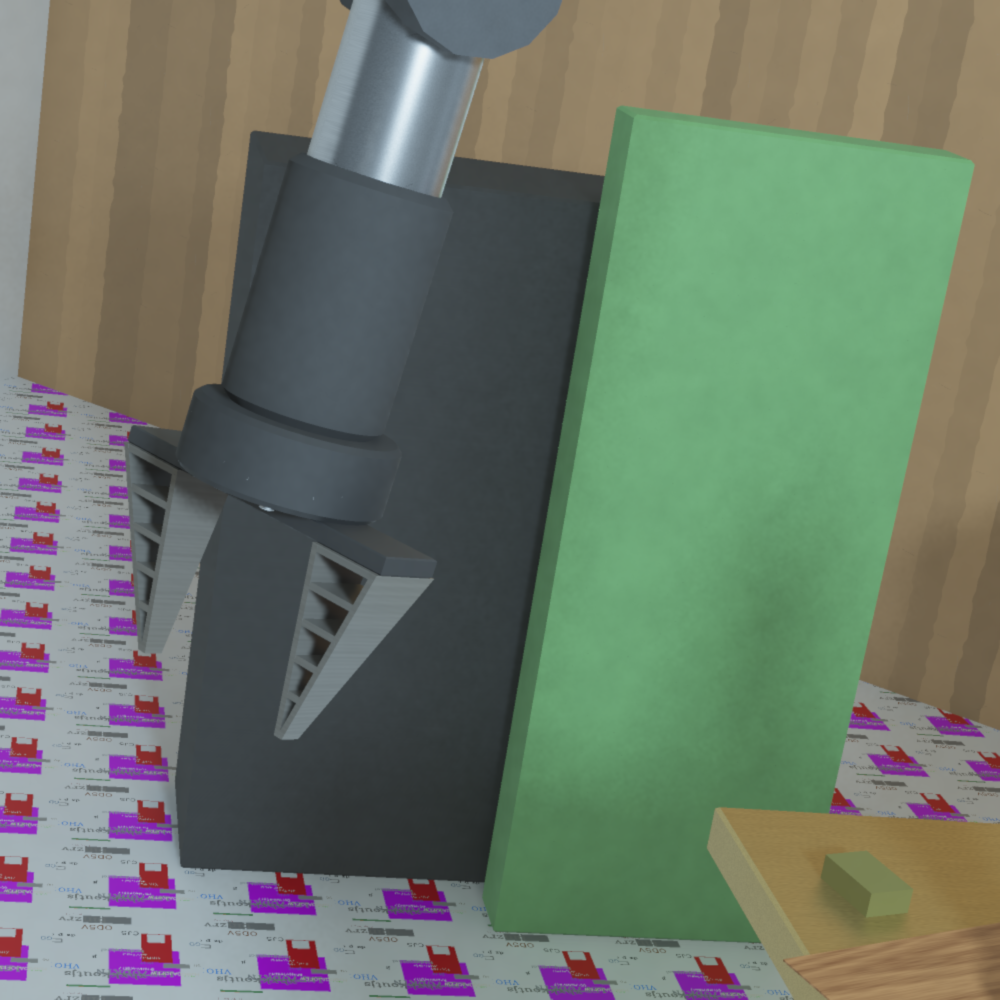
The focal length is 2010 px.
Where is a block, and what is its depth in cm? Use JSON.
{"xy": [866, 883], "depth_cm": 103.9}
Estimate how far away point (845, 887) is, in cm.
104.9
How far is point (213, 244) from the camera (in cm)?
427.5
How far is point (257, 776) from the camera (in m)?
2.566
